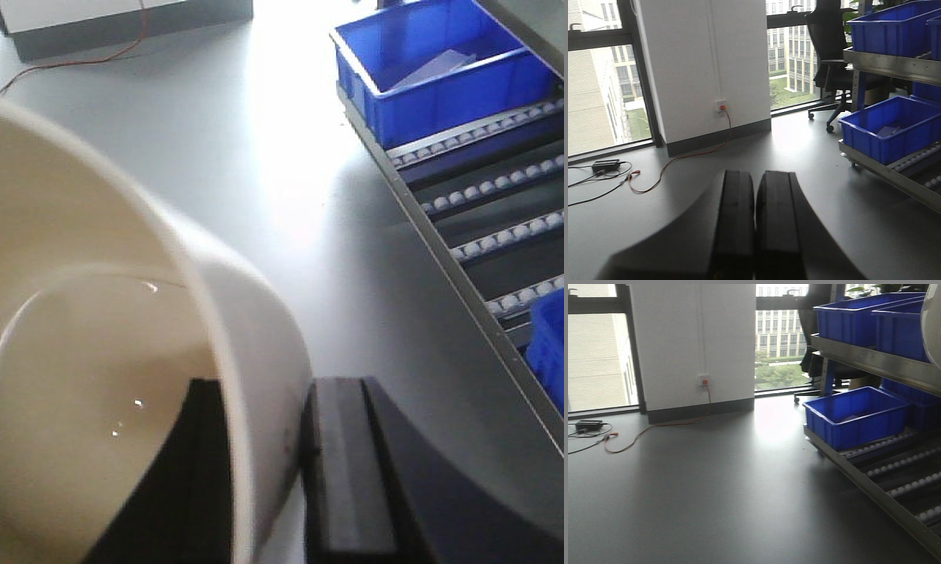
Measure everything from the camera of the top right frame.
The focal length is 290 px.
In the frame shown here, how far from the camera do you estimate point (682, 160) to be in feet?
6.863

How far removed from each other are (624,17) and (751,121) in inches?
47.13

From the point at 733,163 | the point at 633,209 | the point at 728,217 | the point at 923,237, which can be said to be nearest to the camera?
the point at 728,217

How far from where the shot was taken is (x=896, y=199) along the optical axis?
149.6 centimetres

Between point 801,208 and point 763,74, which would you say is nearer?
point 801,208

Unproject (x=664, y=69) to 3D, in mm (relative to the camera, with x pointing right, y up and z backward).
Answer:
(-577, 394, -1979)

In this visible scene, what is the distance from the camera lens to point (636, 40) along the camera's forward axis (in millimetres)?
2071

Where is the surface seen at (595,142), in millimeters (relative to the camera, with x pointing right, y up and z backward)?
(-1175, -117, -2239)

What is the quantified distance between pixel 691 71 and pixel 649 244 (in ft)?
6.797

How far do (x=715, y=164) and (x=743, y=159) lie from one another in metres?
0.204

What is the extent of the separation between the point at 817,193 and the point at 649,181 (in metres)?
1.044

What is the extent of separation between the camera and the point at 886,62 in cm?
135.0

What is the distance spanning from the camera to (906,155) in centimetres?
147.6

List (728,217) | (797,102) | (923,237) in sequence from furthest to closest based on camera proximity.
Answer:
(797,102), (923,237), (728,217)

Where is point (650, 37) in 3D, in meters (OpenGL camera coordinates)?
(-0.635, 0.589, -1.895)

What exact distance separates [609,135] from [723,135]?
0.890 m

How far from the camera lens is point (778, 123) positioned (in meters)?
2.587

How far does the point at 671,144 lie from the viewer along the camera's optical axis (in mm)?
2144

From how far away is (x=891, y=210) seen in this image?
1.427 meters

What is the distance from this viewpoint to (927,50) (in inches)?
50.11

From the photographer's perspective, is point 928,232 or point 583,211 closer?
point 928,232

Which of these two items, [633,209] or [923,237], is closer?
[923,237]

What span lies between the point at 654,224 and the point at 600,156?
102.9 centimetres
